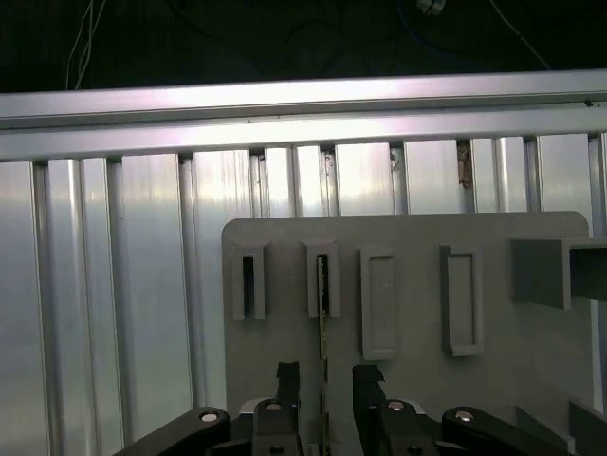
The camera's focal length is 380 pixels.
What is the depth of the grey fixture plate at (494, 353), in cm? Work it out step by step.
Real size ≈ 20.6 cm
Opposite edges: (225, 339), (590, 328)
Size in the image = √((590 - 225)² + (339 - 328)²) = 365 px
Distance from the camera = focal length × real size / size in the image = 380 × 20.6 / 365 = 21.4 cm
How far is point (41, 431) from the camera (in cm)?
20.5
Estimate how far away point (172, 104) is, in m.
0.207
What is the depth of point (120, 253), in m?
0.210
